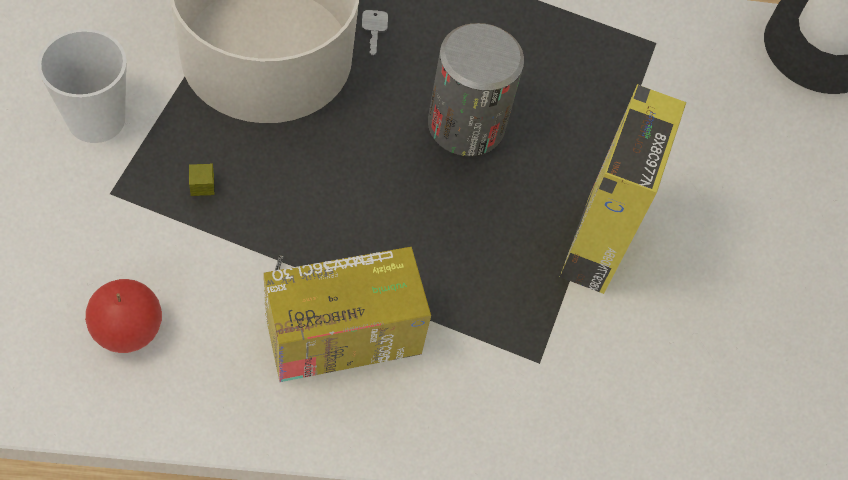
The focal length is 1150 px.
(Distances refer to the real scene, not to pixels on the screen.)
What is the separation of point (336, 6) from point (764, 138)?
0.438 m

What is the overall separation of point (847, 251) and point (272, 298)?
541 millimetres

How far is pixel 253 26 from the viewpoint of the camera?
3.674 feet

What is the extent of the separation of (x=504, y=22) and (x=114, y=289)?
0.486 m

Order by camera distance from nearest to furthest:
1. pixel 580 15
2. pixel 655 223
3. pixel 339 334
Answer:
pixel 339 334 < pixel 655 223 < pixel 580 15

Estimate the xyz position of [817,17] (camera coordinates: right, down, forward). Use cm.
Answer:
(38.4, -21.7, 112.0)

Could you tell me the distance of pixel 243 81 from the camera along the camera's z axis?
39.92 inches

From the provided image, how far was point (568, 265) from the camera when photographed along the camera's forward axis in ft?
3.275

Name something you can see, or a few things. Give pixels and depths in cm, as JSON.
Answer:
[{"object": "box", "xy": [345, 313], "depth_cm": 89.6}, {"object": "can", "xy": [474, 88], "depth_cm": 98.1}]

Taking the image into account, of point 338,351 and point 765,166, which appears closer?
point 338,351

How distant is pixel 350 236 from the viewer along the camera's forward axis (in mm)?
1019

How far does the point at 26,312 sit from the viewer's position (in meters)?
0.952

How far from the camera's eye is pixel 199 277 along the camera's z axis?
984 millimetres

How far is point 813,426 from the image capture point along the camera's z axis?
3.196 ft

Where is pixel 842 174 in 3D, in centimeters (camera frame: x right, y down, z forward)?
(40.5, -6.3, 111.0)

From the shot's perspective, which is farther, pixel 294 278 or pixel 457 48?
pixel 457 48

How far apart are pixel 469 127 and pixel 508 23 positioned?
18.2 centimetres

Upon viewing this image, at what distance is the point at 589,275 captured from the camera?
99.9 centimetres
